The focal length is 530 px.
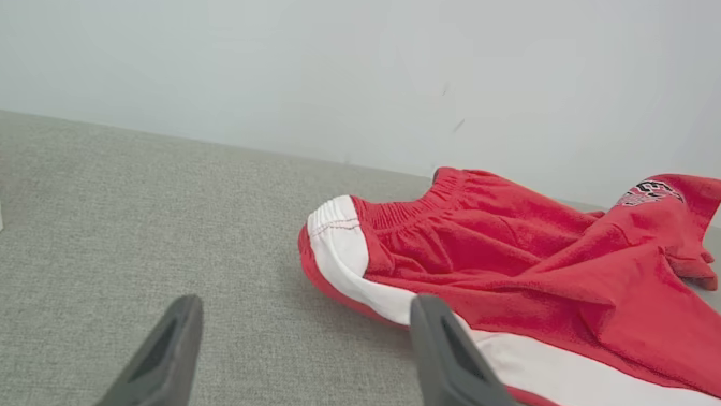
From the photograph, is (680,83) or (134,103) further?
(680,83)

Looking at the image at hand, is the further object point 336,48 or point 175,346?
point 336,48

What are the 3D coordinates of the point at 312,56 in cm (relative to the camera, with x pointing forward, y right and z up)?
(54.8, -4.9, 14.8)

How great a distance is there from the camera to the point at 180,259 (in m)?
0.251

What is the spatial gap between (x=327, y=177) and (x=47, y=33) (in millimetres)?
311

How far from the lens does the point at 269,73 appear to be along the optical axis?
21.43 inches

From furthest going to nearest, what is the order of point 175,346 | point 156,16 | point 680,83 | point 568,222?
point 680,83
point 156,16
point 568,222
point 175,346

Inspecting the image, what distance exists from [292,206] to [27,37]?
34.1 centimetres

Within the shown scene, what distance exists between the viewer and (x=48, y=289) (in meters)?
0.210

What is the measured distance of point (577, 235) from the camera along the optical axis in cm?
32.5

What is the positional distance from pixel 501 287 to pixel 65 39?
0.452 meters

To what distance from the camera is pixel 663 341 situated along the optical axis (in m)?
0.289

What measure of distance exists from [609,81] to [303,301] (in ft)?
1.771

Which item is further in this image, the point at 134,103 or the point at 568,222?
the point at 134,103

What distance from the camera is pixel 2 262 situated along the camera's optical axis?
21.5 cm

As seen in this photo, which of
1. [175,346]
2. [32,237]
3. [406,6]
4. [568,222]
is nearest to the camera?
[175,346]

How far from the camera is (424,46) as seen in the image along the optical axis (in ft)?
1.881

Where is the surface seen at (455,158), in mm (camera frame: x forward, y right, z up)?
(650, 111, 51)

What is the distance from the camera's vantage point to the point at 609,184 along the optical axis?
2.397 ft

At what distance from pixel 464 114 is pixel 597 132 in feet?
0.588

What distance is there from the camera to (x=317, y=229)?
0.232 metres

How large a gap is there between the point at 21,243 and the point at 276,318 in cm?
12.6

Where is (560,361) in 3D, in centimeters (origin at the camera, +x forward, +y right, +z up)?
(25.8, 9.6, -7.7)
